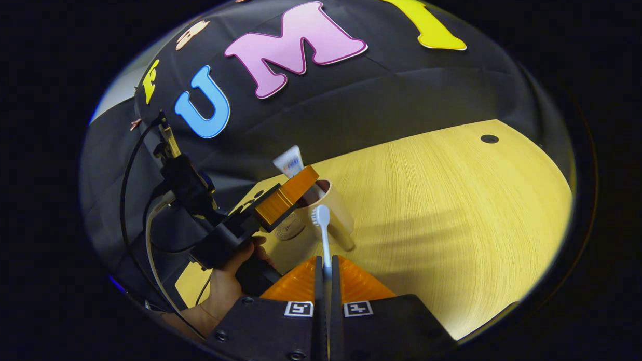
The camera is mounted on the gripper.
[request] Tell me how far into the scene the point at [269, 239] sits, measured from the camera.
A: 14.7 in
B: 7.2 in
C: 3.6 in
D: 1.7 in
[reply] A
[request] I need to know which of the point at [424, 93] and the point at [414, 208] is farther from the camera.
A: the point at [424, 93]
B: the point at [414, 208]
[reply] A
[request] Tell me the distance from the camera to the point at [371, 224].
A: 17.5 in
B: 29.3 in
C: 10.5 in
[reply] C
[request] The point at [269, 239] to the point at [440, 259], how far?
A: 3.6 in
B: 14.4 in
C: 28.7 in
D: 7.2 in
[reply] B
